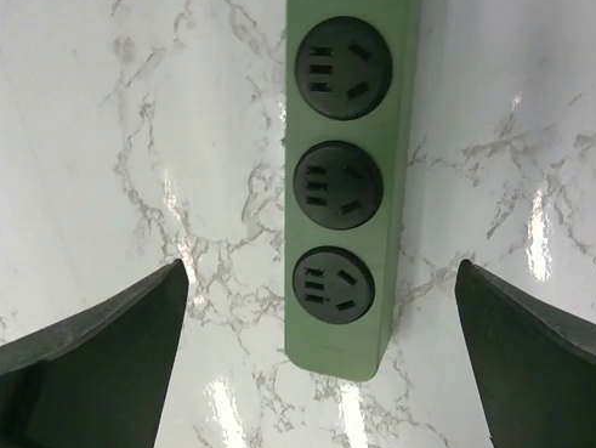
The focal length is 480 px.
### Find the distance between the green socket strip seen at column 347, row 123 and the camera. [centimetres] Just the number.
17.8

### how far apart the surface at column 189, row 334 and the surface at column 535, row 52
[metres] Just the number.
0.230

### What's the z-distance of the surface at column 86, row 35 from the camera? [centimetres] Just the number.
24.0

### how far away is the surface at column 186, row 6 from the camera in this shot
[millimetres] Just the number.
216

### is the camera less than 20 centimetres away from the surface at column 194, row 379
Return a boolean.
False

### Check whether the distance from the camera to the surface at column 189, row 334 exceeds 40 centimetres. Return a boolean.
False

